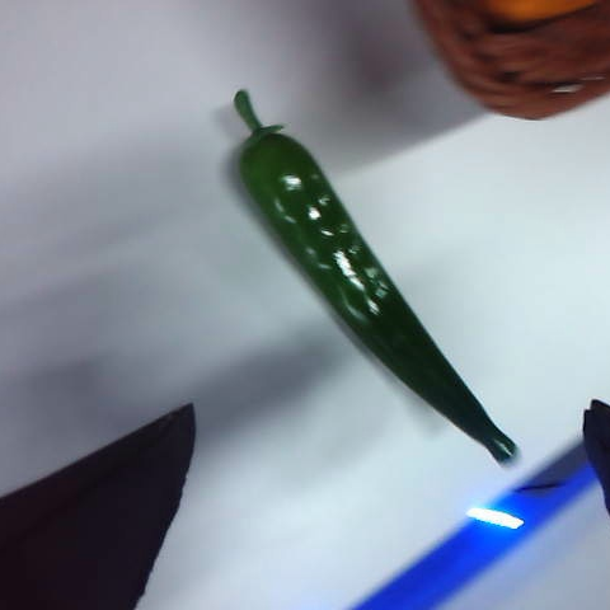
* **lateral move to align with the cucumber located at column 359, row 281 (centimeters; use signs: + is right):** -1.3
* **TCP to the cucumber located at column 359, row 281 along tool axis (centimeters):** 10.5
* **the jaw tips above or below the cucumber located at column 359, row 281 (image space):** below
